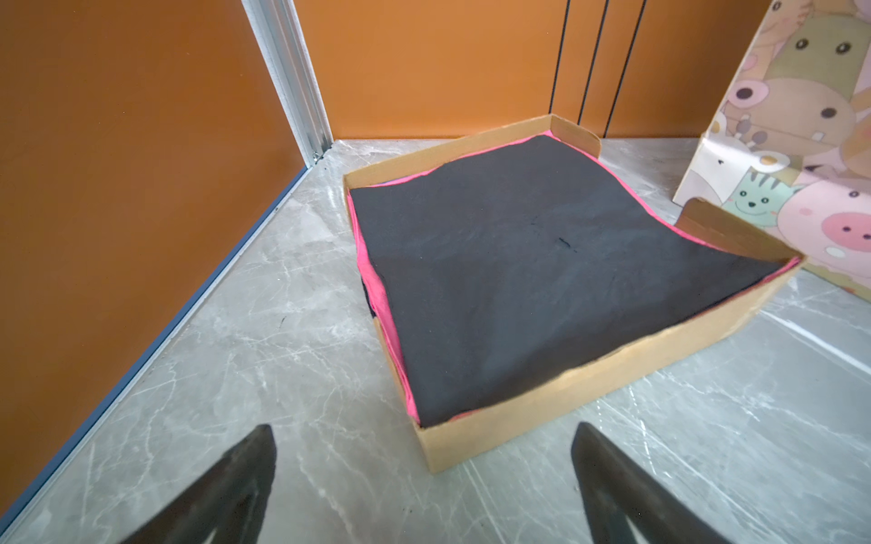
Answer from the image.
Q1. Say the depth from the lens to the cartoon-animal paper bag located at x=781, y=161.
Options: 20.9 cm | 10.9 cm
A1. 20.9 cm

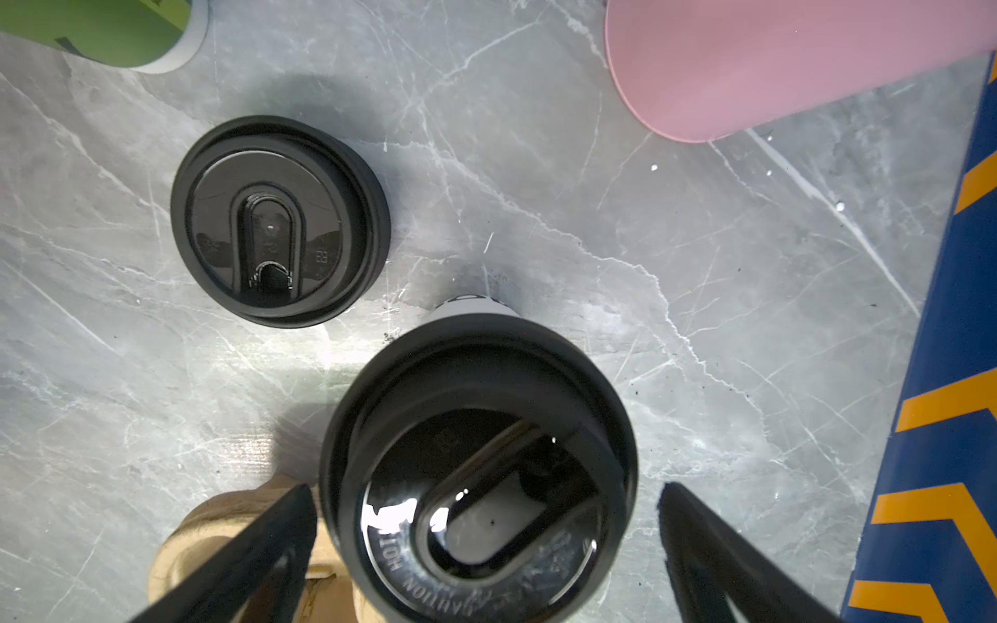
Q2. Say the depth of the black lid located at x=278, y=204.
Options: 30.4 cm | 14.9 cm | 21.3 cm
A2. 14.9 cm

